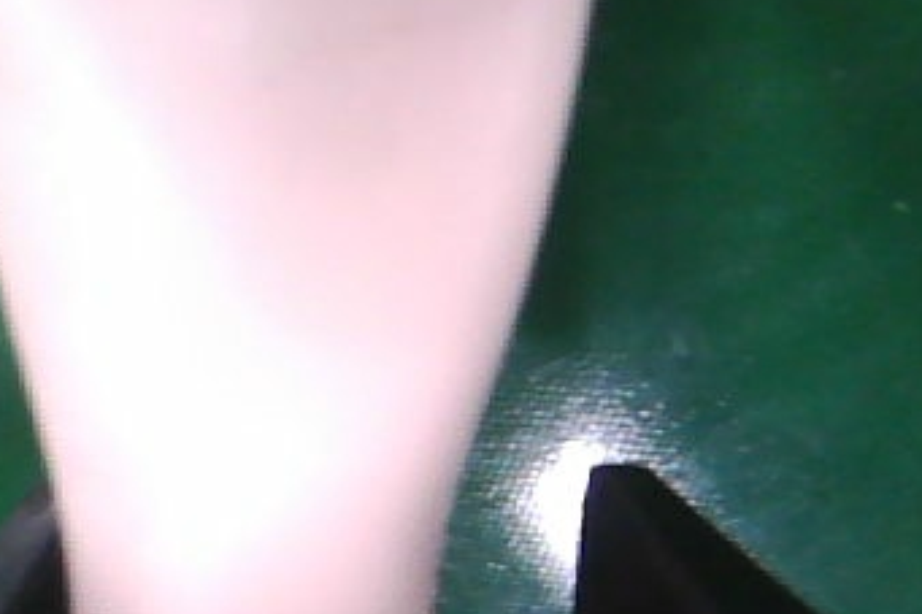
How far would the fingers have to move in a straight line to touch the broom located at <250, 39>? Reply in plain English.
The broom located at <250, 39> is located 6.0 cm from the end effector's fingertips.
